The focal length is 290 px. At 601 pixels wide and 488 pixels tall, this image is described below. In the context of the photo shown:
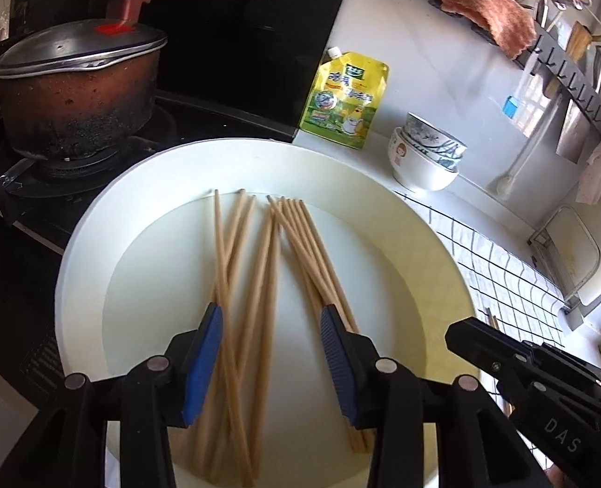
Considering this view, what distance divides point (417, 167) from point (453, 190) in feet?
0.666

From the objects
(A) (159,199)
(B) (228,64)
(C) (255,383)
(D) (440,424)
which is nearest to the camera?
(D) (440,424)

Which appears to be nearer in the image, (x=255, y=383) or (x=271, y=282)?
(x=255, y=383)

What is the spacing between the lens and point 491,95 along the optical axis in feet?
1.337

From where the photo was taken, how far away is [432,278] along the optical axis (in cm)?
24.3

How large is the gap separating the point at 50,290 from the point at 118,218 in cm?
9.4

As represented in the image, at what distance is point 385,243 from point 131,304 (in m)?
0.236

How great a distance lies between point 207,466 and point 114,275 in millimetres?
142

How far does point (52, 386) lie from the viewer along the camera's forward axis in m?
0.120

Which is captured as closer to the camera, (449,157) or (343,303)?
(343,303)

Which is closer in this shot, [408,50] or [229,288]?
[229,288]

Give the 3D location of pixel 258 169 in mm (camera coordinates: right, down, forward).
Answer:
(-40, -71, 263)

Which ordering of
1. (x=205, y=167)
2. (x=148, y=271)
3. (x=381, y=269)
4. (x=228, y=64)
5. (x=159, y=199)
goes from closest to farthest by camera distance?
(x=148, y=271), (x=159, y=199), (x=205, y=167), (x=381, y=269), (x=228, y=64)

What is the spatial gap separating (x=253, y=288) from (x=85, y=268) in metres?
0.117

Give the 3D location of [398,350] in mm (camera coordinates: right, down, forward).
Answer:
(82, 87, 214)

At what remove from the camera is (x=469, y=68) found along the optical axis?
1.274ft

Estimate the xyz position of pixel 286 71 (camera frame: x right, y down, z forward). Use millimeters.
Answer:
(-16, -272, 393)

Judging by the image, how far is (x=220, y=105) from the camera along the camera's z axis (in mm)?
444

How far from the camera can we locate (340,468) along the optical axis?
138 millimetres

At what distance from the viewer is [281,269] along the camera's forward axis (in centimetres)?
22.9

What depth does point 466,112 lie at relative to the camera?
44.7 cm

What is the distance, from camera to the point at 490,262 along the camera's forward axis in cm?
40.8

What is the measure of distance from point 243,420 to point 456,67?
0.594 m
